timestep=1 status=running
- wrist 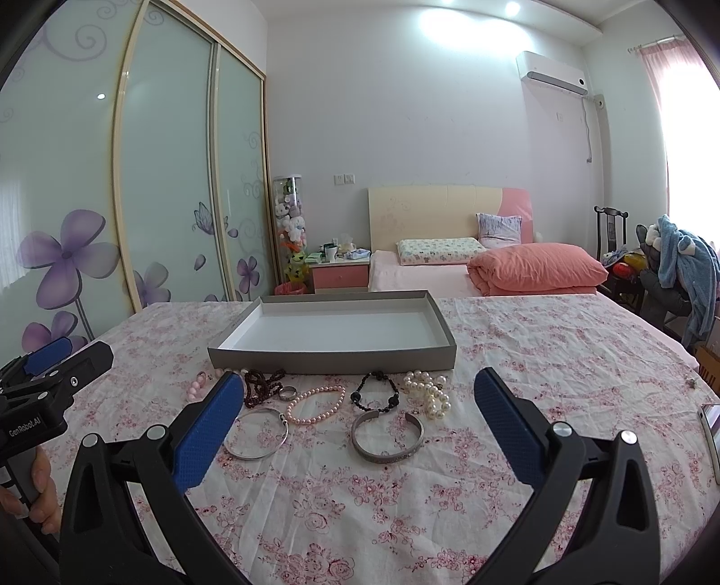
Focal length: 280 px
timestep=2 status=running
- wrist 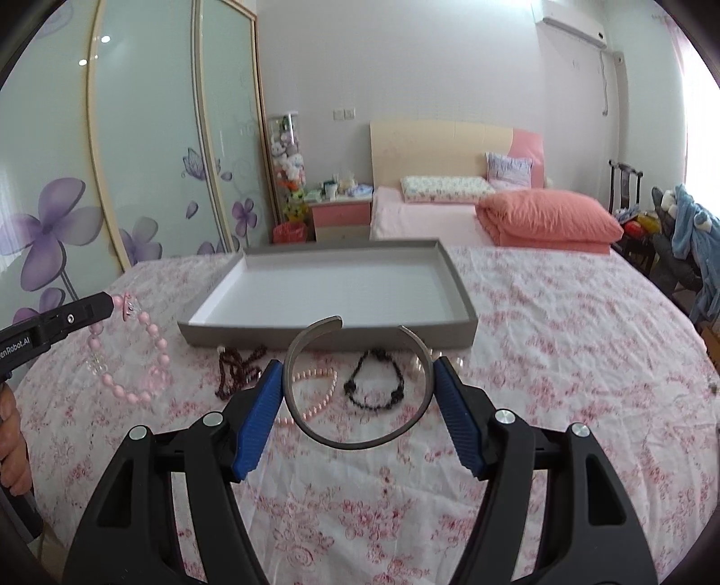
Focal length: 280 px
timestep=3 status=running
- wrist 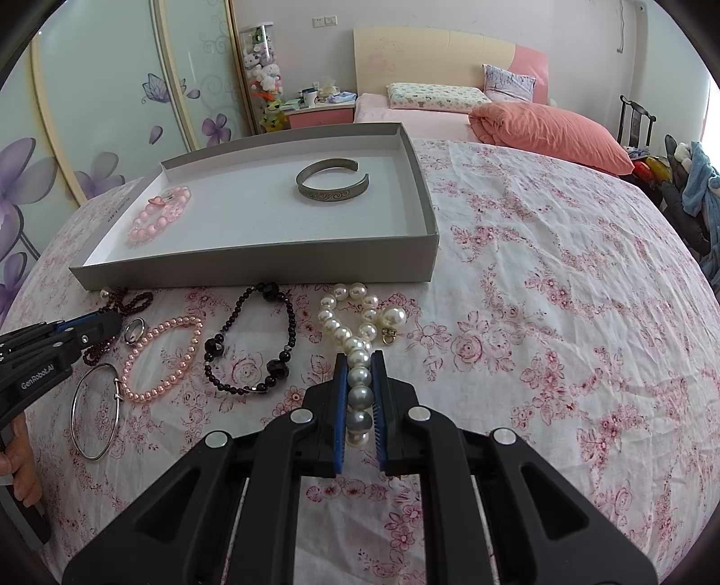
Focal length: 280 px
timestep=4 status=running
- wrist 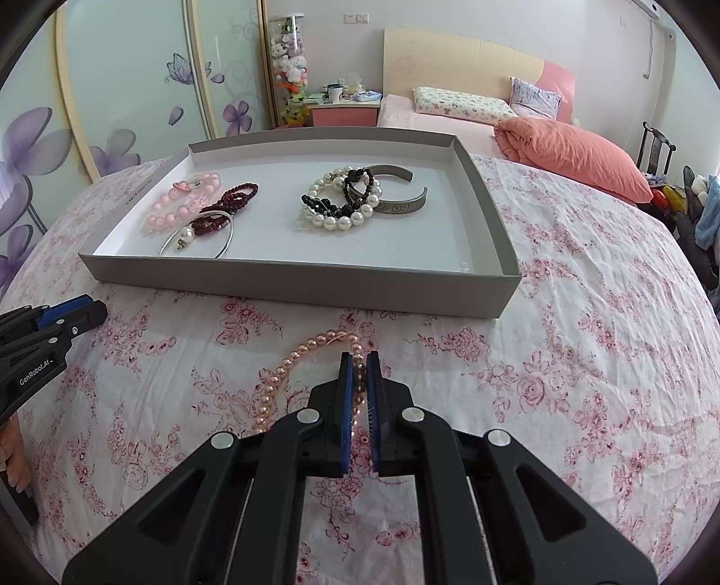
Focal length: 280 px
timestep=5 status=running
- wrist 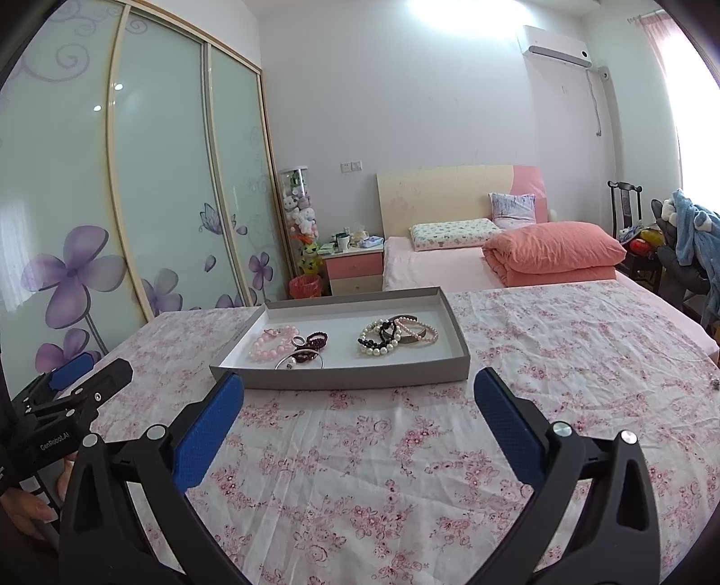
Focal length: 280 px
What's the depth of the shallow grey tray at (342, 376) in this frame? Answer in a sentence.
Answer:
The shallow grey tray at (342, 376) has a depth from the camera of 29.9 centimeters.
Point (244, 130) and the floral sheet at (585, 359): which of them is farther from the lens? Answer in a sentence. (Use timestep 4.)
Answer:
Of point (244, 130) and the floral sheet at (585, 359), the one farther from the camera is point (244, 130).
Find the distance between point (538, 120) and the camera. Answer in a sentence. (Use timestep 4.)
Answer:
The distance between the lens and point (538, 120) is 84.6 centimeters.
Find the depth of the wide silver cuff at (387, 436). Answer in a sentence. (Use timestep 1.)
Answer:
The camera sees the wide silver cuff at (387, 436) at a depth of 23.6 centimeters.
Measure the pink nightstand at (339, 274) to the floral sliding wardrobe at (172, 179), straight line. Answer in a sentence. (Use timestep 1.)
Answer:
The direct distance between the pink nightstand at (339, 274) and the floral sliding wardrobe at (172, 179) works out to 139.9 centimeters.
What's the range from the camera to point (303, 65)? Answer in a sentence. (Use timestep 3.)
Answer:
The range from the camera to point (303, 65) is 153.2 centimeters.
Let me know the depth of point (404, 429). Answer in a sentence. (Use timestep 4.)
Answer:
Measured from the camera, point (404, 429) is 7.1 centimeters away.
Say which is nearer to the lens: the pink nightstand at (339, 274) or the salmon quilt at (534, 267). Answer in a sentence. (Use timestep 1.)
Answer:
Between the pink nightstand at (339, 274) and the salmon quilt at (534, 267), the one more in the foreground is the salmon quilt.
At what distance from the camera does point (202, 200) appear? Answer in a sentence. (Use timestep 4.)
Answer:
Point (202, 200) appears at a camera distance of 22.0 centimeters.
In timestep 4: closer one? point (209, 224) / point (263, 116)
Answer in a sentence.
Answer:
Between point (209, 224) and point (263, 116), the lens is nearest to point (209, 224).
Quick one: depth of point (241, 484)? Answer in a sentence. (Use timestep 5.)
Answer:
Measured from the camera, point (241, 484) is 19.3 centimeters away.
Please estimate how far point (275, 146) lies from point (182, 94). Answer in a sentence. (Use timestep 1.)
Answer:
The actual distance between point (275, 146) and point (182, 94) is close to 121.3 centimeters.
